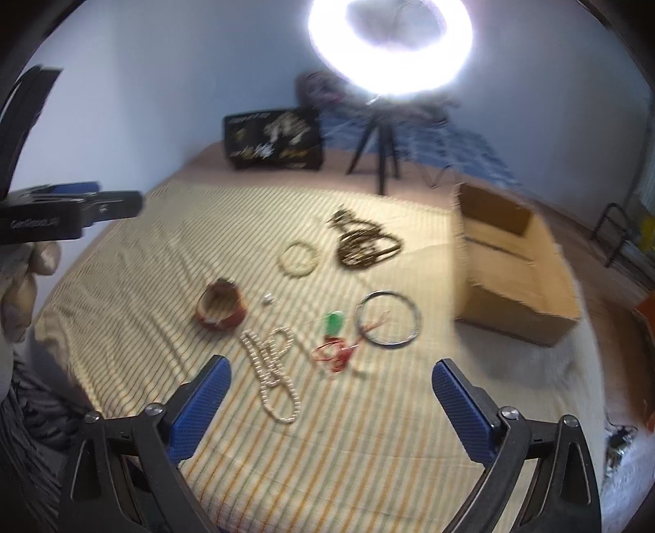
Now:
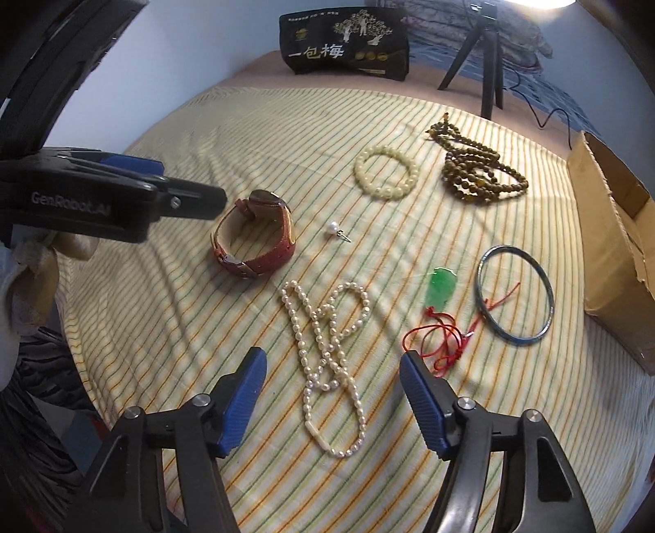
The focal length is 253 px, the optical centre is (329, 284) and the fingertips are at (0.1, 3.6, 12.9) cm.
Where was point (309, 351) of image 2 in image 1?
[261, 366]
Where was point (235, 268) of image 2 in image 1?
[211, 326]
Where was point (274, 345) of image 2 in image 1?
[241, 366]
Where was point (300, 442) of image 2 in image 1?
[263, 417]
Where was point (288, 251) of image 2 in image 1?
[242, 314]
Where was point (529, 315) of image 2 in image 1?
[399, 330]
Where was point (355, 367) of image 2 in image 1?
[288, 371]
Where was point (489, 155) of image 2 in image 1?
[373, 230]
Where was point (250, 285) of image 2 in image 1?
[223, 335]
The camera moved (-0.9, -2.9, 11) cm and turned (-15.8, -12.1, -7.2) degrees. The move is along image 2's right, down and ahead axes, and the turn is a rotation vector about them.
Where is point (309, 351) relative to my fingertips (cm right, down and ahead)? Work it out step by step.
In image 1: (261, 366)
Lens distortion: too large to triangulate
Estimated depth ≈ 13.3 cm
Right of the camera = (x - centre x) · depth / focal length = (309 - 329) · 13.3 / 253 = -1.1 cm
Down from the camera = (y - centre y) · depth / focal length = (351 - 284) · 13.3 / 253 = 3.5 cm
From the fingertips = (right, down, depth) - fingertips = (-1.1, 3.5, 13.3) - (0.1, 3.6, 12.9) = (-1.2, -0.1, 0.4) cm
Between the fingers? yes
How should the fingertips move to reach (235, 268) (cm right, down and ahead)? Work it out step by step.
In image 1: (211, 326)
Lens distortion: too large to triangulate
Estimated depth ≈ 15.2 cm
Right of the camera ≈ -6.0 cm
Down from the camera ≈ -1.0 cm
From the fingertips = (right, down, depth) - fingertips = (-6.0, -1.0, 15.2) - (0.1, 3.6, 12.9) = (-6.1, -4.6, 2.3) cm
Between the fingers? no
